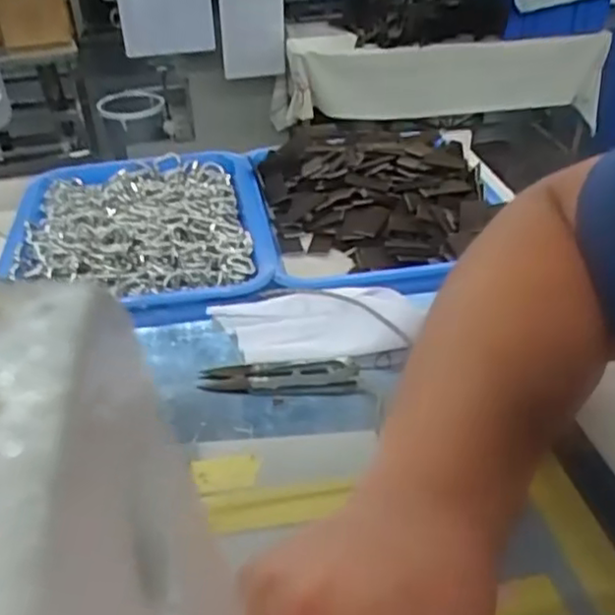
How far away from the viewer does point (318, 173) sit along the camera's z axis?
67.1 centimetres

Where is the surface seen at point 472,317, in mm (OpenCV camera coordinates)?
(88, 6, 363)

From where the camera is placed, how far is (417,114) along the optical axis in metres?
2.26

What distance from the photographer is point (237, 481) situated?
0.36m

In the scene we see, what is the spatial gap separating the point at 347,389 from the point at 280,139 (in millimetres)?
2186

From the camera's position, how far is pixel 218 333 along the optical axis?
475mm

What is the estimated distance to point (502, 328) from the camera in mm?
347

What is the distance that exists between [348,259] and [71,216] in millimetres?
256

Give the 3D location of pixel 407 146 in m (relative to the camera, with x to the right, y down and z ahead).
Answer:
(0.100, -0.160, 0.696)

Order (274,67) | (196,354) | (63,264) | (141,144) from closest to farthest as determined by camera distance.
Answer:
(196,354)
(63,264)
(274,67)
(141,144)

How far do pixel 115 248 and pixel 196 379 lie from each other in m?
0.18

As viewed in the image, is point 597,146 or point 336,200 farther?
point 597,146

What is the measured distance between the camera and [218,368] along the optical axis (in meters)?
0.44

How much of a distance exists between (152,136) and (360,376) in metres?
2.44

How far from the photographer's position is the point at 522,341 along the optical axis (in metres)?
0.34

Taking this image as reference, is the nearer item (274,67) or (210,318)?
(210,318)

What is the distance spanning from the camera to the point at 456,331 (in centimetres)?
36.1

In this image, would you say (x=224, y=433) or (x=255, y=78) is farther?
(x=255, y=78)

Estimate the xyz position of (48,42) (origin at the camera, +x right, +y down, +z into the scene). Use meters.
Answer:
(-0.795, -0.801, 2.092)

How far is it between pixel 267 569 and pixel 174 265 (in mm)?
358

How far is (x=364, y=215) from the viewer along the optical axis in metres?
0.62

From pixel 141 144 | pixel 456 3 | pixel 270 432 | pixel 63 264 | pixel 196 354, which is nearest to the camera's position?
pixel 270 432

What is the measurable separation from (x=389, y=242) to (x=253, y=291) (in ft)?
0.46
